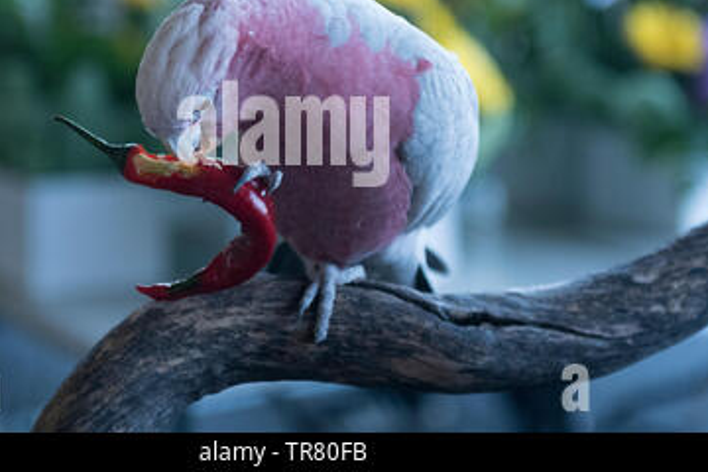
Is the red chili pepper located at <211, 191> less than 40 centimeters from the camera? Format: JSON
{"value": false}

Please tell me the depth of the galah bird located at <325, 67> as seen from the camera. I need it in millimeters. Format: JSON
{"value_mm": 562}

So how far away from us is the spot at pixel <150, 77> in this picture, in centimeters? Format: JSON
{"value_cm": 52.6}

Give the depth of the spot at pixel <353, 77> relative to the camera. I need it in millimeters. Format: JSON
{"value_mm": 569}

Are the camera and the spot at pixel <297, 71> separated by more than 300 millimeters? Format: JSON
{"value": true}

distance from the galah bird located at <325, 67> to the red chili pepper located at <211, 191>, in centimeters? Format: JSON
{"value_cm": 6.0}

